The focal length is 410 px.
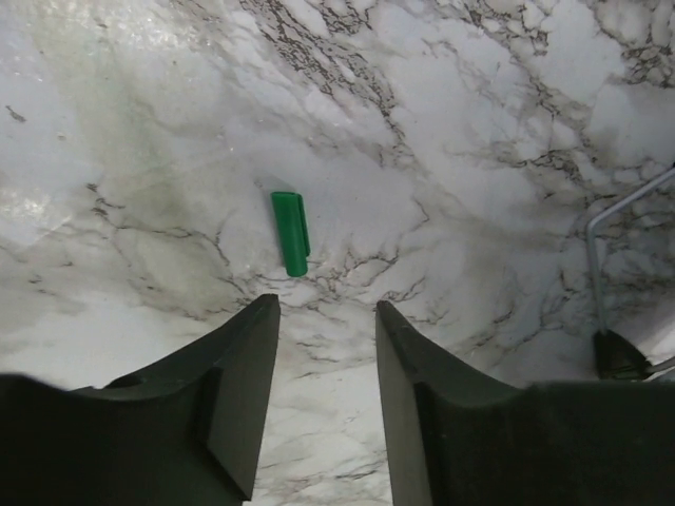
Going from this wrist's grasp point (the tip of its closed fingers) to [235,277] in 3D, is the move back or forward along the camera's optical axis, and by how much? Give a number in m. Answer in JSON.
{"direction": "forward", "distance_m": 0.050}

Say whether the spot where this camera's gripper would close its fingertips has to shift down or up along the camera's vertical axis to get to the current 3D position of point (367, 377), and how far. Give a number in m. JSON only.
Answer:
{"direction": "down", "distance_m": 0.055}

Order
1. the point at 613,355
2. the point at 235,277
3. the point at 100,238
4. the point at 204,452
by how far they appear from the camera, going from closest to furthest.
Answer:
the point at 204,452, the point at 100,238, the point at 235,277, the point at 613,355

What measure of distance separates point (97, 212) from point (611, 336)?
0.355 meters

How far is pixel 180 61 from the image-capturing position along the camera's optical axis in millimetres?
158

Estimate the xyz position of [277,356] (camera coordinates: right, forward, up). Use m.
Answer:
(-0.034, 0.225, -0.054)

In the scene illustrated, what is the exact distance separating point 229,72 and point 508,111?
0.143 meters

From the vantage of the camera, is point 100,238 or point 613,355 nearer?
point 100,238

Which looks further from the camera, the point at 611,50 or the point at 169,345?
the point at 611,50

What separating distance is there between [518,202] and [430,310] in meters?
0.082

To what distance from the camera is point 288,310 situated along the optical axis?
0.709 feet

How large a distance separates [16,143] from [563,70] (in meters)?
0.255

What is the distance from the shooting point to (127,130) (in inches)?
6.33

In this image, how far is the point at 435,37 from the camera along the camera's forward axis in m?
0.189

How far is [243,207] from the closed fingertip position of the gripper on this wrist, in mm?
68

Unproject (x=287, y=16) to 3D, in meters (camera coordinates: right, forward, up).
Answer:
(-0.021, 0.165, 0.097)

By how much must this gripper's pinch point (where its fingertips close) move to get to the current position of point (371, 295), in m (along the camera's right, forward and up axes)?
(0.024, 0.082, -0.002)

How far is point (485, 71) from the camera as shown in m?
0.204

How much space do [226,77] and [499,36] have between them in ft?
0.435

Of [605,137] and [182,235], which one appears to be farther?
[605,137]

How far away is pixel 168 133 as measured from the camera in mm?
166

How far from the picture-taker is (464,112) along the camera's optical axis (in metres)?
0.208

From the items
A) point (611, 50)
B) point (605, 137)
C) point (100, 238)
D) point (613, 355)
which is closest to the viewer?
point (100, 238)

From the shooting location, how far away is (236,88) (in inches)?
6.64

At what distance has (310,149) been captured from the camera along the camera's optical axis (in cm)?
18.8

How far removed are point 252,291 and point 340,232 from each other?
5.3 centimetres

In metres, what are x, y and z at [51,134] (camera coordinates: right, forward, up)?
(-0.108, 0.153, 0.046)
